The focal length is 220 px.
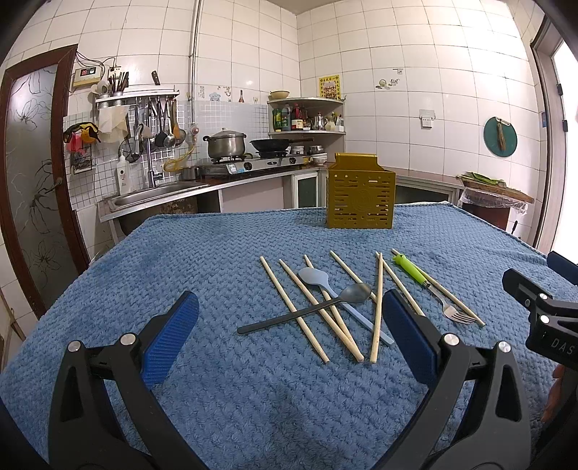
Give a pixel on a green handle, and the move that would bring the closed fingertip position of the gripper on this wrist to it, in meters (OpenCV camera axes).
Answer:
(428, 283), offset (0.196, 0.040, 0.131)

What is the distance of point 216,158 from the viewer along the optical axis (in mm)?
1301

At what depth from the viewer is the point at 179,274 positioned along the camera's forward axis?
0.323 metres

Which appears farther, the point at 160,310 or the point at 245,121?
the point at 245,121

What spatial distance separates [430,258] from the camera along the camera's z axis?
0.338 m

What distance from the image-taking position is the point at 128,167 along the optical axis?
42.75 inches

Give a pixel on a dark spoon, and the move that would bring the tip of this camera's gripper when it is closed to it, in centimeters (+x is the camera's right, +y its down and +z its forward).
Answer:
(307,309), offset (2.1, 5.4, 11.0)

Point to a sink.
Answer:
[159, 193]

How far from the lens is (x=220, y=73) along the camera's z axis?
1.442 meters

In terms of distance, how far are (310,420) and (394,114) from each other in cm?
216.4

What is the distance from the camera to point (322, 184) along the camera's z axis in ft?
5.719

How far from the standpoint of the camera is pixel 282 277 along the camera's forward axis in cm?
32.0

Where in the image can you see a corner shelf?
[307, 119]

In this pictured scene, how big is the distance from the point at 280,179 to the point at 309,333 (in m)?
1.406

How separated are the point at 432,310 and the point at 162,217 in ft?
2.248

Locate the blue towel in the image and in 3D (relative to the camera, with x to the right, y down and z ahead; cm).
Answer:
(217, 260), at (-12.3, 5.1, 36.9)

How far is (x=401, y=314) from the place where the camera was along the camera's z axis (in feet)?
0.274

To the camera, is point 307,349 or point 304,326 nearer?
point 307,349

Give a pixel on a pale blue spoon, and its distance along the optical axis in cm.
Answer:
(327, 285), 27.8 cm

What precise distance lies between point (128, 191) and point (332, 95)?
204.5 cm

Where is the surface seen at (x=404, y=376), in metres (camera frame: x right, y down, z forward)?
(0.103, 0.130, 0.148)

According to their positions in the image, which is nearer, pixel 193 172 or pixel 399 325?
pixel 399 325

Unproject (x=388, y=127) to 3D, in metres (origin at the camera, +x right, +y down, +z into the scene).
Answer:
(0.918, -0.943, 1.747)
